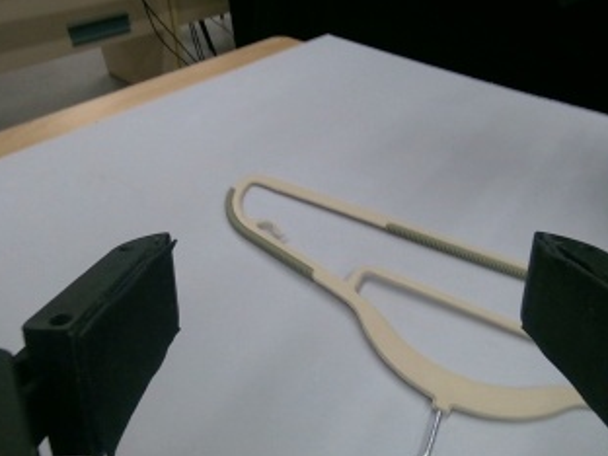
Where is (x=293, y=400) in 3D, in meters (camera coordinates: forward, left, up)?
(0.225, 0.006, -0.092)

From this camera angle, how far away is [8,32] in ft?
3.967

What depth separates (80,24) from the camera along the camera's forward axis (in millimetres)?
1341

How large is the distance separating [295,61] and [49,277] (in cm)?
43.2

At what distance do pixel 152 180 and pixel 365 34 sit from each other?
3.120 feet

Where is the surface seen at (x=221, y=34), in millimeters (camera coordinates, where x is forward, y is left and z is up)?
(2064, 405, 947)

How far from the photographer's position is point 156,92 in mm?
545

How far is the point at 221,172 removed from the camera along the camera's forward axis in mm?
382

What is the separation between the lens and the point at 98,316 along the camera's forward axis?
0.063 meters

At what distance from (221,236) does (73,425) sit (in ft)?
0.855

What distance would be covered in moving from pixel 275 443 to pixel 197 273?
12.7cm

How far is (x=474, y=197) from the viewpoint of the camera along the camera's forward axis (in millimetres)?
362

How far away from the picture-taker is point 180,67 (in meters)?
1.664

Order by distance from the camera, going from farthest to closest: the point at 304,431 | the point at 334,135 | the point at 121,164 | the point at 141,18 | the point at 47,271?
the point at 141,18
the point at 334,135
the point at 121,164
the point at 47,271
the point at 304,431

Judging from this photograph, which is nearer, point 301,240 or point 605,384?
point 605,384

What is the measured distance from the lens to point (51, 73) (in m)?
1.980

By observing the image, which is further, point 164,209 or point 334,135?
point 334,135

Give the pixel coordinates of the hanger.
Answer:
(384, 342)
